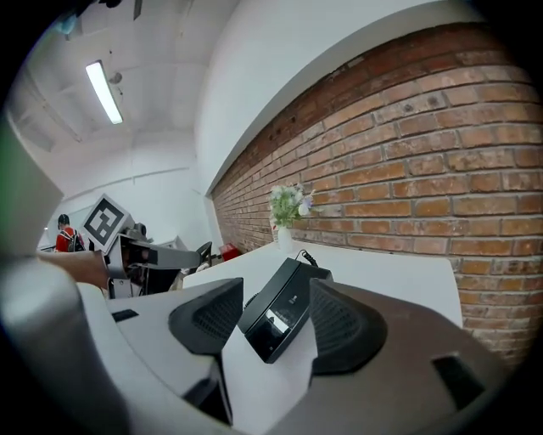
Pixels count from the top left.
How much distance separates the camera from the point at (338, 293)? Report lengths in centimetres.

6.6 centimetres

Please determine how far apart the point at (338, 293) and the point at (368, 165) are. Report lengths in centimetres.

44.9 centimetres

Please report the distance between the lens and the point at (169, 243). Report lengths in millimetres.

2018 millimetres

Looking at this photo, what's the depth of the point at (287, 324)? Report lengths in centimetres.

17.5 centimetres

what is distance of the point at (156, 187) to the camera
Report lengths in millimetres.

2078 millimetres

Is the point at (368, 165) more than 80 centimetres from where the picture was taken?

no

